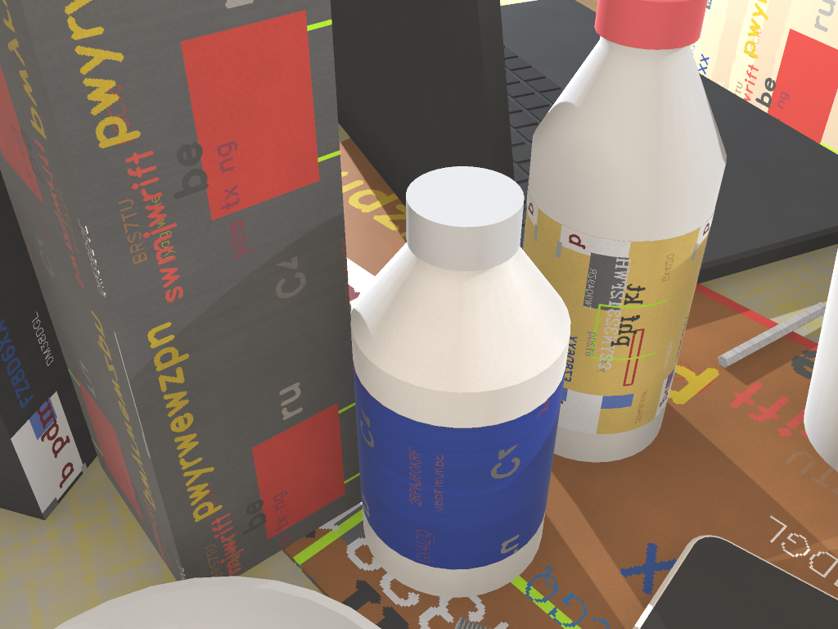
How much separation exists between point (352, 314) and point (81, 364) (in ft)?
0.283

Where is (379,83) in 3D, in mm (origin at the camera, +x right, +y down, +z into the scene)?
(-19, -111, 417)

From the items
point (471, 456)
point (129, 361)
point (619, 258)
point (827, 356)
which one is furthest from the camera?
point (827, 356)

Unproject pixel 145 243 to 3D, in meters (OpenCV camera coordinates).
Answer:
(-0.062, -0.016, 0.196)

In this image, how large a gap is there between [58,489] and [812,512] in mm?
264

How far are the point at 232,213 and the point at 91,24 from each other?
0.056m

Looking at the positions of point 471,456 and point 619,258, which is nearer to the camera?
point 471,456

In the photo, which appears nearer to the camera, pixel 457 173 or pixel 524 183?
pixel 457 173

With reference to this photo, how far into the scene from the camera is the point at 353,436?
0.282 meters

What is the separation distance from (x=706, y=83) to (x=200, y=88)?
44.9 cm

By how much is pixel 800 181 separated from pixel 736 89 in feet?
1.734

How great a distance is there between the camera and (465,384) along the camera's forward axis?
21.9 cm

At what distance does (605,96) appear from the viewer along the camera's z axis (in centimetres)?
24.8

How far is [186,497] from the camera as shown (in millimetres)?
247

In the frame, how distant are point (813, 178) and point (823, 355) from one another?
0.188 metres

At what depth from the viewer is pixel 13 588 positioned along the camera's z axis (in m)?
0.281

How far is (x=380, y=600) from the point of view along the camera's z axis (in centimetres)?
27.4

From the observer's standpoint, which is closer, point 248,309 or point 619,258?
point 248,309

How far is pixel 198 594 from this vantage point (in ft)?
0.802

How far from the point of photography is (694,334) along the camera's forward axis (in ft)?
1.239

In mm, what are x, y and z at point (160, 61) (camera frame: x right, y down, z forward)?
(-53, -52, 177)

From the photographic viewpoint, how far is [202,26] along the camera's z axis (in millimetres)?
179

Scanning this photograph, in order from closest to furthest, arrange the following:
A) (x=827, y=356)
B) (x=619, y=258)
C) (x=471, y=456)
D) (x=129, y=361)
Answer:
(x=129, y=361), (x=471, y=456), (x=619, y=258), (x=827, y=356)
